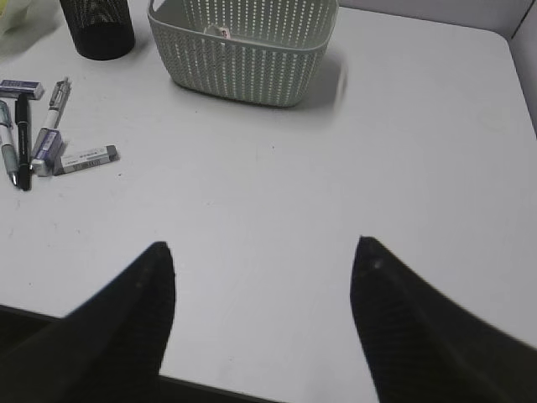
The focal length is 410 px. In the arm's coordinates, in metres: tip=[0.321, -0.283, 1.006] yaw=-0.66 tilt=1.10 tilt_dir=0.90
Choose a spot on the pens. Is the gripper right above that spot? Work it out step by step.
Pens: at (21, 138)
Where the gripper would land: below the image
Gap right in the image ≈ -0.249 m
Gap up in the image ≈ 0.265 m
Image right, in the arm's axes = (cos(yaw), sin(yaw)) = (cos(-0.66), sin(-0.66)) = (0.790, -0.613)
Image up, in the arm's axes = (-sin(yaw), cos(yaw)) = (0.613, 0.790)
Move = gap right · image right + gap up · image up = -0.249 · (0.790, -0.613) + 0.265 · (0.613, 0.790) = (-0.034, 0.362) m
Target = tip + move = (0.321, -0.283) + (-0.034, 0.362) = (0.287, 0.079) m
Distance to move = √((-0.034)² + 0.362²) = 0.364 m
Lined up (within 0.02 m)? 0.364 ≥ 0.02, so no
